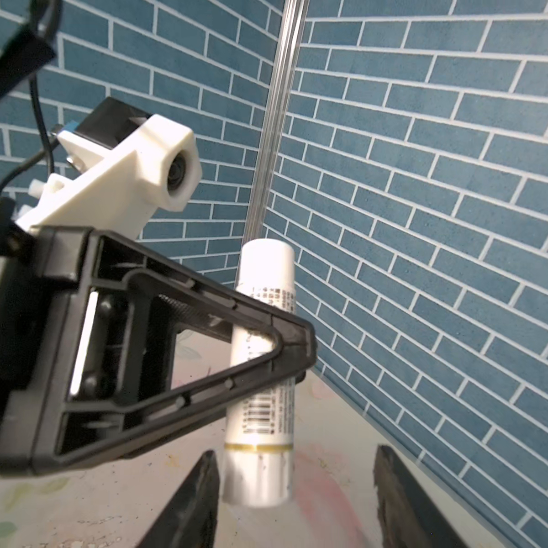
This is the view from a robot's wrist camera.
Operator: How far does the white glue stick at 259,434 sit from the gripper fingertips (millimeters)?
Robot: 14
